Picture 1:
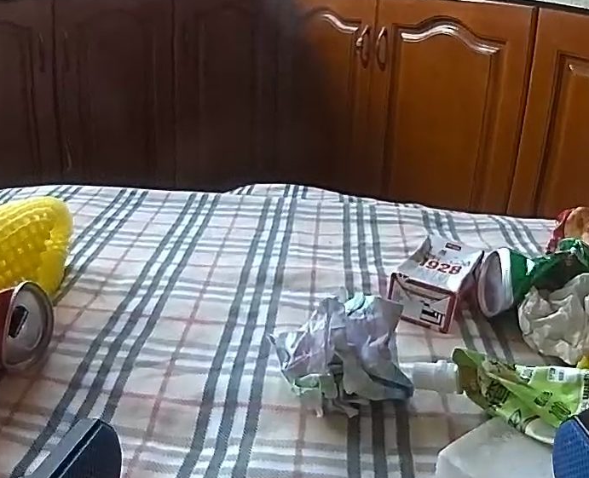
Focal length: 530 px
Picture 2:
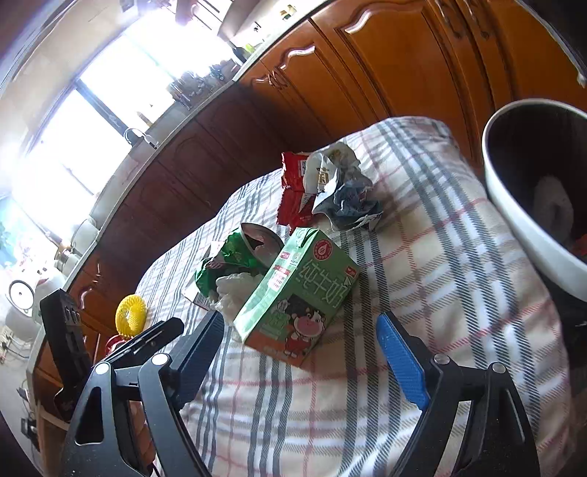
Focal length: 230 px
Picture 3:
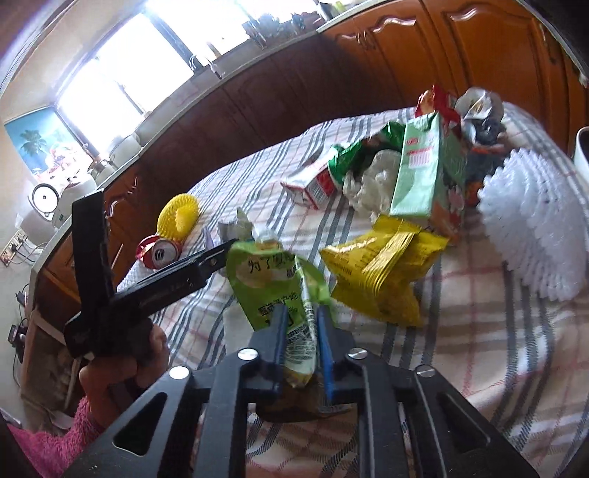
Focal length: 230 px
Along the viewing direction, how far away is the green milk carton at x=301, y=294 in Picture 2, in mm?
137 mm

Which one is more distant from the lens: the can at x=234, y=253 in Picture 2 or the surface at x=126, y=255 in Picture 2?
the surface at x=126, y=255 in Picture 2

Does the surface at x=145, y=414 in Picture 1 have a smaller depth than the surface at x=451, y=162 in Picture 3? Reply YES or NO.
NO

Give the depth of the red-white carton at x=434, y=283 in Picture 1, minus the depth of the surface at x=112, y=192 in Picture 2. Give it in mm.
-1046 mm

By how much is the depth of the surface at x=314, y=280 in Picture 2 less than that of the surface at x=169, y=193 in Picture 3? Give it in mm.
1208 mm

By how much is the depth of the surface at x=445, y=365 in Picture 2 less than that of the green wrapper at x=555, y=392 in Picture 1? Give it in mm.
146 mm

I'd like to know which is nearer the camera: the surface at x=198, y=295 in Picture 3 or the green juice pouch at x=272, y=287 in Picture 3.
the green juice pouch at x=272, y=287 in Picture 3

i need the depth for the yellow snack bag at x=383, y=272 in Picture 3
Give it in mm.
97 mm

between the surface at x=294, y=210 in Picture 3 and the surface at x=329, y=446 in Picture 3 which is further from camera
the surface at x=294, y=210 in Picture 3

